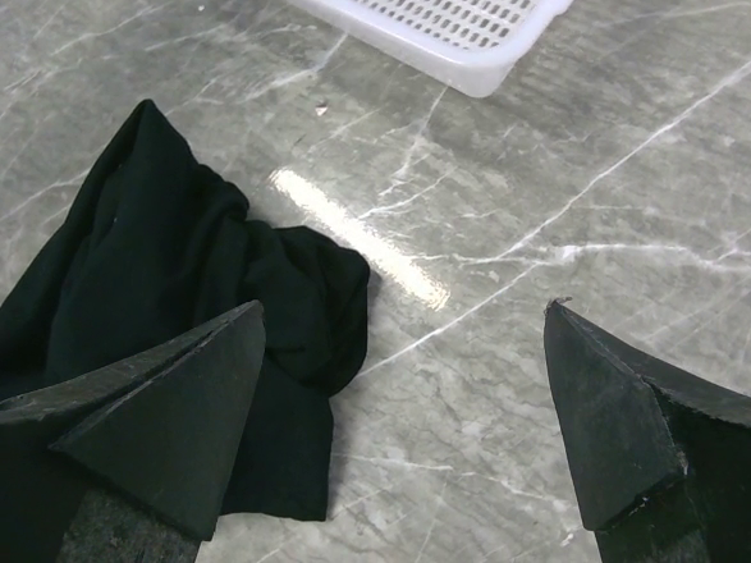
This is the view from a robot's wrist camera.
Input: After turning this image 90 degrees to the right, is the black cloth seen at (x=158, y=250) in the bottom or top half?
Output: Top
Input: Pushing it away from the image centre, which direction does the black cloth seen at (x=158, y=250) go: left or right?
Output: Left
